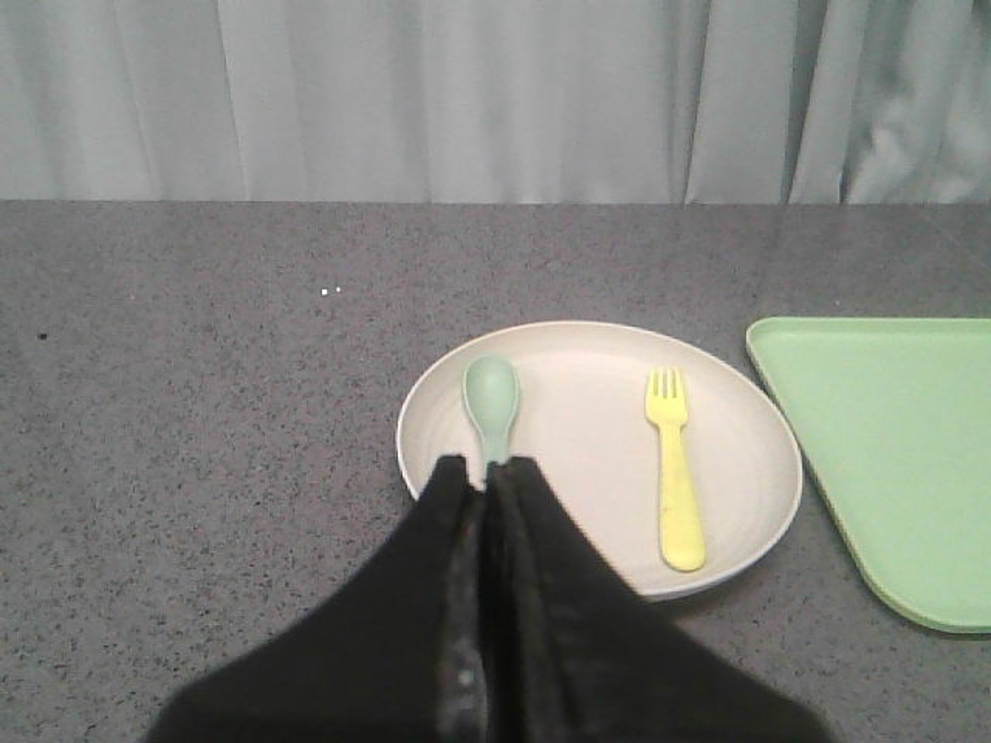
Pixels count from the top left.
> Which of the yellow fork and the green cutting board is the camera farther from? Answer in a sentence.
Between the yellow fork and the green cutting board, the object deeper in the scene is the green cutting board.
